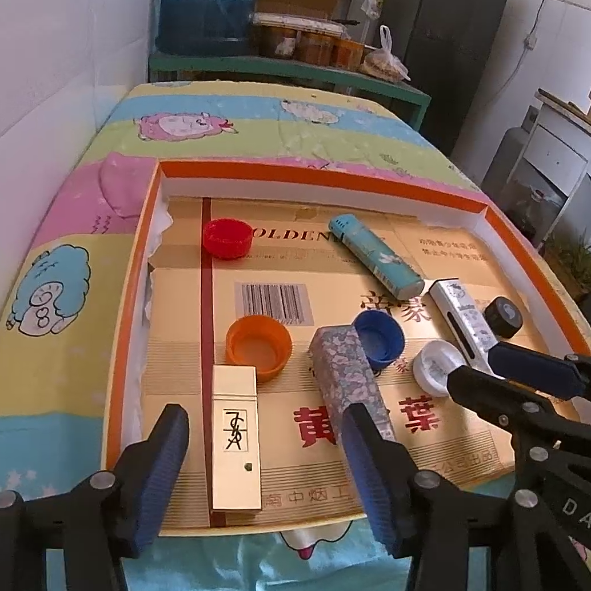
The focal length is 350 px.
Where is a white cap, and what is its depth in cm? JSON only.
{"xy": [438, 358], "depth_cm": 17.1}
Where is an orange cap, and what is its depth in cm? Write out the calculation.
Location: (260, 343)
Opposite edges: (230, 328), (286, 362)
Apparent size = sqrt((286 - 230)**2 + (362 - 328)**2) = 66 px
Real size ~ 3.0 cm
Depth = focal length * real size / apparent size = 350 * 3.0 / 66 = 15.9 cm
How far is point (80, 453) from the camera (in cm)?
12.5
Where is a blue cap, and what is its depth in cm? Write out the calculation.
Location: (380, 335)
Opposite edges: (370, 309), (391, 362)
Apparent size = sqrt((391 - 370)**2 + (362 - 309)**2) = 57 px
Real size ~ 2.9 cm
Depth = focal length * real size / apparent size = 350 * 2.9 / 57 = 17.8 cm
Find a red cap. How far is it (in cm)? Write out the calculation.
Location: (225, 236)
Opposite edges: (202, 236), (252, 240)
Apparent size = sqrt((252 - 202)**2 + (240 - 236)**2) = 50 px
Real size ~ 2.9 cm
Depth = focal length * real size / apparent size = 350 * 2.9 / 50 = 20.3 cm
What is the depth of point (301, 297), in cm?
19.3
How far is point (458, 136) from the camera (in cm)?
188.1
